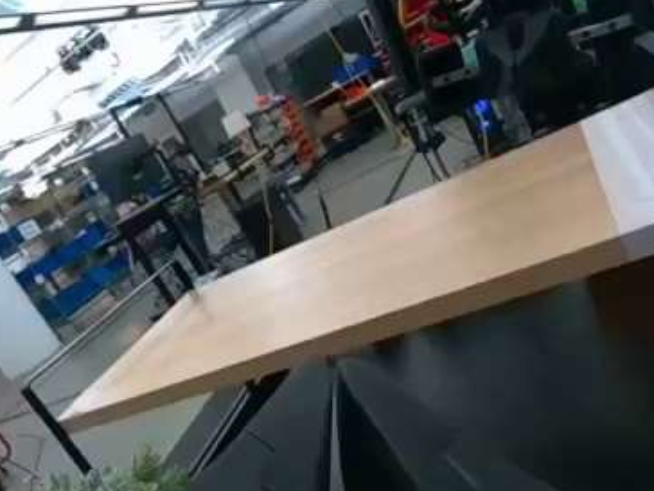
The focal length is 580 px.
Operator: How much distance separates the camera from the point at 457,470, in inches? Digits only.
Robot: 2.5
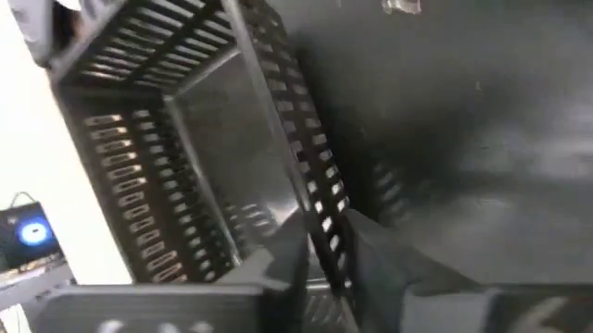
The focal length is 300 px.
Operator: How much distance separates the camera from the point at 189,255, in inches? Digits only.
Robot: 7.1
